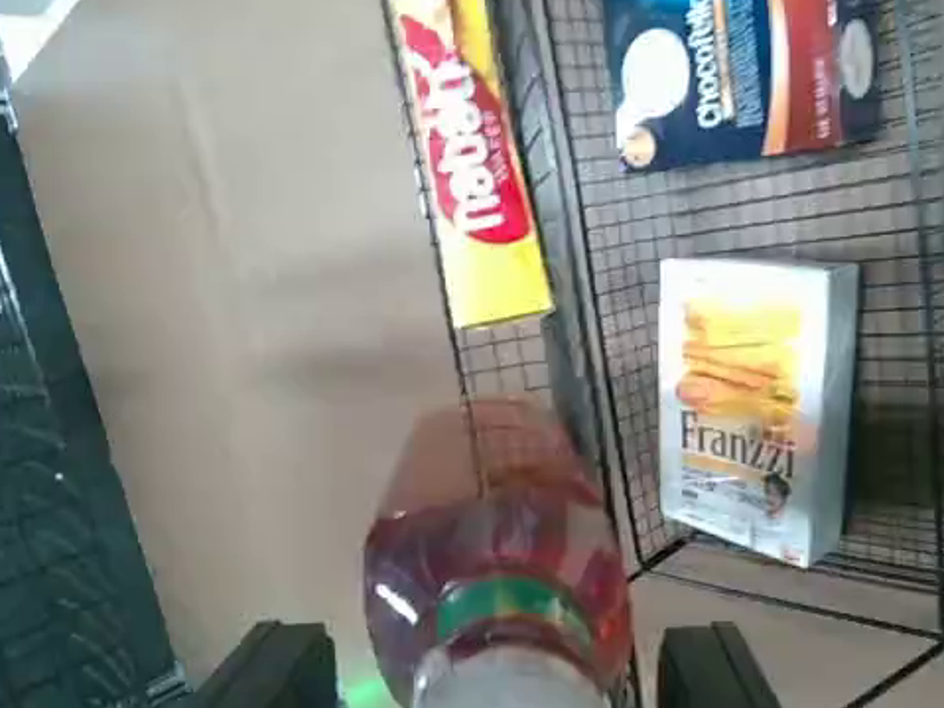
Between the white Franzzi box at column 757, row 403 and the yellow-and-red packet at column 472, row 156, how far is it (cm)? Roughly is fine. Around 21 centimeters.
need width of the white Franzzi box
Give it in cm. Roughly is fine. Just about 10 centimeters.
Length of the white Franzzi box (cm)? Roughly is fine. It's 16 centimeters long.
